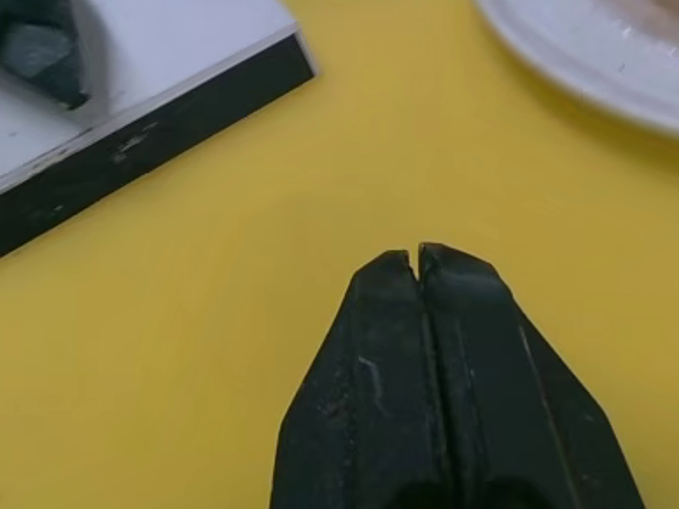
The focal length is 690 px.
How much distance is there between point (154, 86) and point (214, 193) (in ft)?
0.085

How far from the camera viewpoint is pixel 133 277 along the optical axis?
117 mm

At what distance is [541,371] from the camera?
0.071 meters

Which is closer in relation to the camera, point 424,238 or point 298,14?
point 424,238

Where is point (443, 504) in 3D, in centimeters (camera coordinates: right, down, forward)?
(0.9, 2.2, 6.2)

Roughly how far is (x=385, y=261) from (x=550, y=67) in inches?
2.55

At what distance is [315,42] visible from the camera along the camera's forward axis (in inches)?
5.80

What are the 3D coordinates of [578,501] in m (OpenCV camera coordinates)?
(0.021, 0.021, 0.060)

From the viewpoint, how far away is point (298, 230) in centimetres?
11.9

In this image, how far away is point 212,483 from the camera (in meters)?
0.096

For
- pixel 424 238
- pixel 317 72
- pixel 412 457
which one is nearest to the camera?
pixel 412 457

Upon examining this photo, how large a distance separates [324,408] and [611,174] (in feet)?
0.263

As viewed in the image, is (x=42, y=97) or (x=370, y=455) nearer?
(x=370, y=455)

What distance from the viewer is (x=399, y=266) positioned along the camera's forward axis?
0.281 ft

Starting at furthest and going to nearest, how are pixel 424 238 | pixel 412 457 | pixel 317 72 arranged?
pixel 317 72 > pixel 424 238 > pixel 412 457

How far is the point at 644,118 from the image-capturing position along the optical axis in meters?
0.119

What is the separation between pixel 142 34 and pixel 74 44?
0.053 feet

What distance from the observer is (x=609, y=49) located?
0.428ft

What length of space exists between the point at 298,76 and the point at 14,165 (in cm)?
5.8

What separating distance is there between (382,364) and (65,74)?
0.291ft

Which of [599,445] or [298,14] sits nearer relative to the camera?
[599,445]

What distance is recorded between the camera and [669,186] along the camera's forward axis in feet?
0.392

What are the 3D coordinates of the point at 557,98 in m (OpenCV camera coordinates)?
(0.044, -0.031, 0.134)
